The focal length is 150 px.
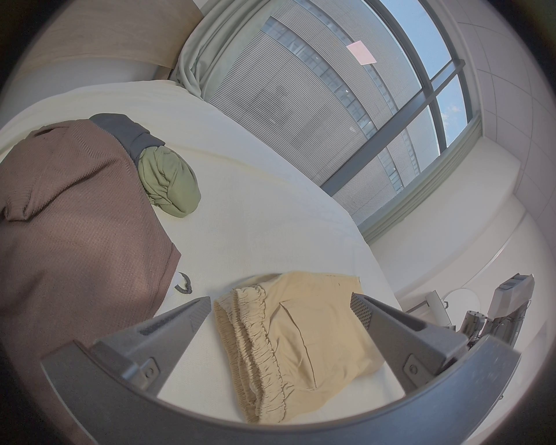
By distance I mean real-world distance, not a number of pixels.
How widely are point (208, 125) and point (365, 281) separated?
0.881m

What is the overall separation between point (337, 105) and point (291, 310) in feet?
4.645

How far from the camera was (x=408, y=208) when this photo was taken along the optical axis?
59.68 inches

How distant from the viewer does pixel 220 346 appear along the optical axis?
0.427ft

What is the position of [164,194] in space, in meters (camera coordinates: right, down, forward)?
(-0.161, -0.040, 0.180)

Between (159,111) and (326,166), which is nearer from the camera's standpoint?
(159,111)

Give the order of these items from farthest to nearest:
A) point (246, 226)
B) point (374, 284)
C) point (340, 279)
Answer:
point (374, 284), point (340, 279), point (246, 226)

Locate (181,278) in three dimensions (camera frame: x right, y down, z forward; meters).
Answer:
(-0.112, 0.065, 0.150)

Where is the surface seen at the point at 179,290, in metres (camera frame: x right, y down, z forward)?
(-0.110, 0.075, 0.142)

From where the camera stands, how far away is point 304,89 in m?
0.885

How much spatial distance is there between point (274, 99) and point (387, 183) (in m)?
1.449

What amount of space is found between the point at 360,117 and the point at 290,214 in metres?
1.284

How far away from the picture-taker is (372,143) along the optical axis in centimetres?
117.3

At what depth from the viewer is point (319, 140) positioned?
3.896 ft

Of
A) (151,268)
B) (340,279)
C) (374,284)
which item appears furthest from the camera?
(374,284)

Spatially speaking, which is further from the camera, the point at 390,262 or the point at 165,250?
the point at 390,262

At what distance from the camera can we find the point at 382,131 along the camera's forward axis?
3.631ft

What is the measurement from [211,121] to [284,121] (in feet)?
2.329

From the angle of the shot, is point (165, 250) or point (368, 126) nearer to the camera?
point (165, 250)

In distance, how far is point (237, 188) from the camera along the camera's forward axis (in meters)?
0.347

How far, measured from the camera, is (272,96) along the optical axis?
89.9cm

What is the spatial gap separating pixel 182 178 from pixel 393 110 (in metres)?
1.795

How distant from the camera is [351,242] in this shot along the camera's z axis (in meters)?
0.784
